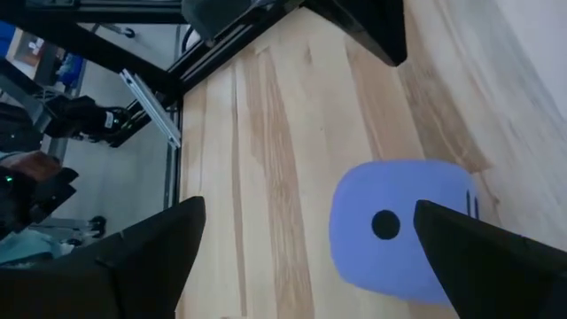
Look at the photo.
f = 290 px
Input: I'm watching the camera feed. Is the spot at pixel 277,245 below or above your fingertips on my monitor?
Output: The spot at pixel 277,245 appears below the fingertips in the 2D image.
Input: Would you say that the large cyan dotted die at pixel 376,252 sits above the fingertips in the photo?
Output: No.
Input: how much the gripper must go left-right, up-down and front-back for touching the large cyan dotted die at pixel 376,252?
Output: About 4.3 cm right, 5.1 cm down and 4.0 cm forward.
